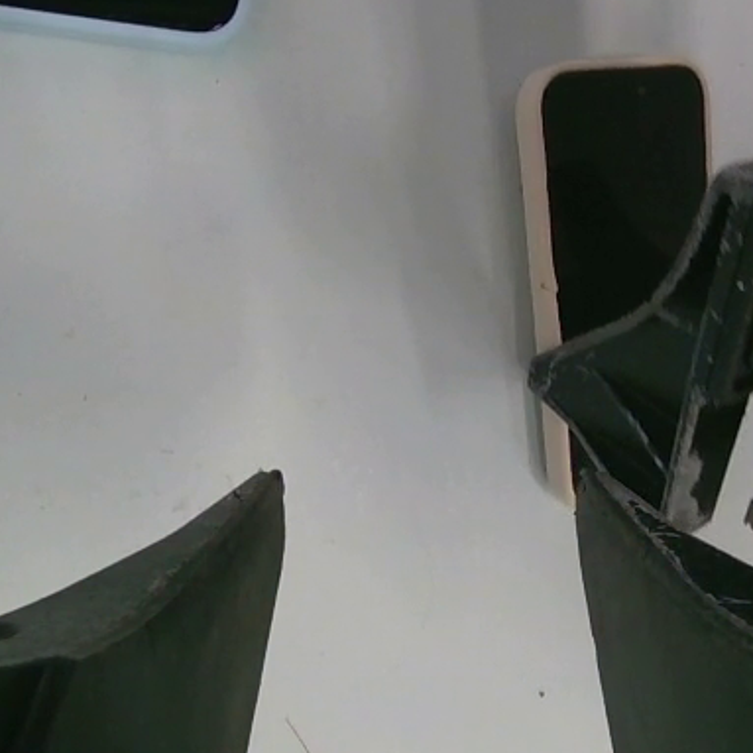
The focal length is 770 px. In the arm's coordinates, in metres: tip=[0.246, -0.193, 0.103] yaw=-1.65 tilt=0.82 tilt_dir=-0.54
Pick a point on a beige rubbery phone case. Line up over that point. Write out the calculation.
Beige rubbery phone case: at (557, 447)
Going straight down, the gripper lands at: (297, 402)
Offset right in the picture ≈ 0.092 m
Offset up in the picture ≈ -0.024 m
Picture right, in the arm's axes = (cos(yaw), sin(yaw)) = (cos(-1.65), sin(-1.65)) = (-0.079, -0.997)
Picture up, in the arm's axes = (-sin(yaw), cos(yaw)) = (0.997, -0.079)
Move = offset right * picture right + offset up * picture up = 0.092 * (-0.079, -0.997) + (-0.024) * (0.997, -0.079) = (-0.031, -0.090) m
Target = tip + move = (0.246, -0.193) + (-0.031, -0.090) = (0.215, -0.283) m
Length of the move = sqrt((-0.031)^2 + (-0.090)^2) = 0.095 m
Lined up before moving (within 0.02 m)? 0.095 >= 0.02, so no
